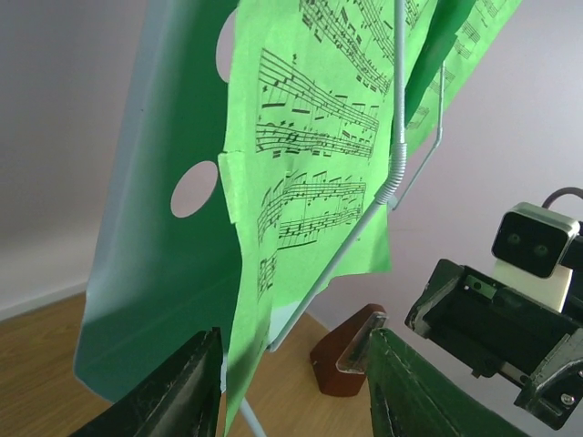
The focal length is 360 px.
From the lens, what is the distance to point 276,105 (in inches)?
4.21

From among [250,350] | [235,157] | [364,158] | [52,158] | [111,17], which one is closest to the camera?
[235,157]

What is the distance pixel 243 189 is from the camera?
0.290 ft

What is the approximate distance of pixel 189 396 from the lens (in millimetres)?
71

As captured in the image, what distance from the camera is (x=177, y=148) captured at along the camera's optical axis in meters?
0.09

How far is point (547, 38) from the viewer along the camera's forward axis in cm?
62.6

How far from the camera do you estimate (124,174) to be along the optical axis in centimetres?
8.2

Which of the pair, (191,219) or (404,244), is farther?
(404,244)

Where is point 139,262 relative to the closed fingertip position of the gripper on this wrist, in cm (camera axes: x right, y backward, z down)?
(-4.5, -0.9, -2.2)

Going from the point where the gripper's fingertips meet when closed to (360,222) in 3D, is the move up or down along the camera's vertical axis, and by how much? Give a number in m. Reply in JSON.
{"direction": "up", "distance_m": 0.034}

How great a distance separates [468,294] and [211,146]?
26.4cm

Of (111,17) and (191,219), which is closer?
(191,219)

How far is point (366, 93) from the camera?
0.19 meters

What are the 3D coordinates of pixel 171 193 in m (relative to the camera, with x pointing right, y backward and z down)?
(-0.033, -0.098, -0.008)

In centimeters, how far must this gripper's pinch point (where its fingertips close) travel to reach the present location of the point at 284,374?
68.4

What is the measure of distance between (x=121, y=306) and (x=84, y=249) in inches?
24.97

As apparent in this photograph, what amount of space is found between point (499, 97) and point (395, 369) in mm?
763

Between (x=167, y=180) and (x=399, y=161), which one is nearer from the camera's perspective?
(x=167, y=180)

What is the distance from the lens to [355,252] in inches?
9.46

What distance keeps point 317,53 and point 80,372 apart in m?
0.13

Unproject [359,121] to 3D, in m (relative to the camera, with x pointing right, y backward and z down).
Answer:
(0.038, -0.195, -0.055)

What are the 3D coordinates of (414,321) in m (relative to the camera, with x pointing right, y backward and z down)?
(0.082, -0.235, 0.066)

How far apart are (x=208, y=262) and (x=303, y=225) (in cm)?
5.1

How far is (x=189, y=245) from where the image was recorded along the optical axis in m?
0.12

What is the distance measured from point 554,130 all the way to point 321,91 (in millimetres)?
700

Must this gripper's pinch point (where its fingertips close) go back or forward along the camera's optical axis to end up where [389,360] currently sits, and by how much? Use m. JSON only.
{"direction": "back", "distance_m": 0.021}

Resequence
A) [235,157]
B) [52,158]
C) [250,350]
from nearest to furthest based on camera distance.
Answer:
[235,157], [250,350], [52,158]
